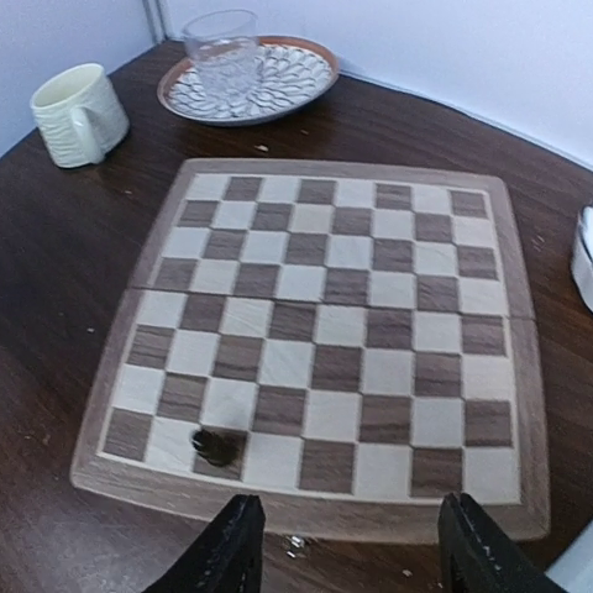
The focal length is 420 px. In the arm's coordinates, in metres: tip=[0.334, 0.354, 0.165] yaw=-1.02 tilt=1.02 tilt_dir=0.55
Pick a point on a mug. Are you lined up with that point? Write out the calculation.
Mug: at (79, 111)
Spot straight below the gripper: (352, 534)
Error right in the image: about -0.263 m
Error up in the image: about 0.329 m
Image right, in the arm's axes = (cos(yaw), sin(yaw)) = (cos(-1.02), sin(-1.02)) = (0.523, -0.852)
Image up, in the arm's axes = (-sin(yaw), cos(yaw)) = (0.852, 0.523)
Move = error right * image right + error up * image up = -0.263 * (0.523, -0.852) + 0.329 * (0.852, 0.523) = (0.143, 0.396) m
New position = tip + move = (0.334, 0.354) + (0.143, 0.396) = (0.477, 0.750) m
Length of the move = sqrt(0.143^2 + 0.396^2) = 0.421 m
Lined up (within 0.02 m)? 0.421 >= 0.02, so no
